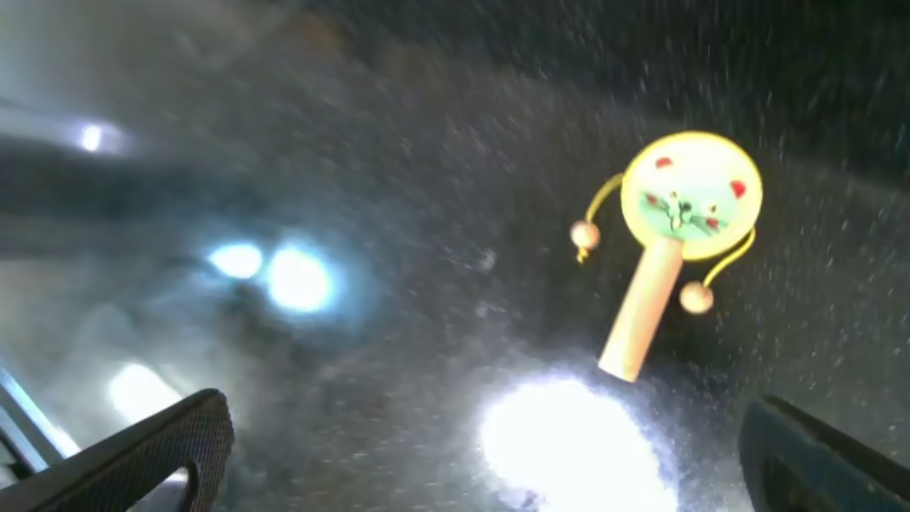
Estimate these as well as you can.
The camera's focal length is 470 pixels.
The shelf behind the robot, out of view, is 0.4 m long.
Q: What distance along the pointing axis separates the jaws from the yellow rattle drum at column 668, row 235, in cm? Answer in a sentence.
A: Looking down the gripper's axis, the fingertips are behind the yellow rattle drum at column 668, row 235 by 8.8 cm.
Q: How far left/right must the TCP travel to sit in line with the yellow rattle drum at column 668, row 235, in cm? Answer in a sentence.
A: The left/right gap between the gripper fingers and the yellow rattle drum at column 668, row 235 measures 8.0 cm to the right.
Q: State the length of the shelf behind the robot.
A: The shelf behind the robot is 0.4 m long.
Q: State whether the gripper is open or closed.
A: It is open
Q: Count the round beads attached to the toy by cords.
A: Two beads
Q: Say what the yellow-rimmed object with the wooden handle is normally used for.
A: Making rattling sounds as a toy
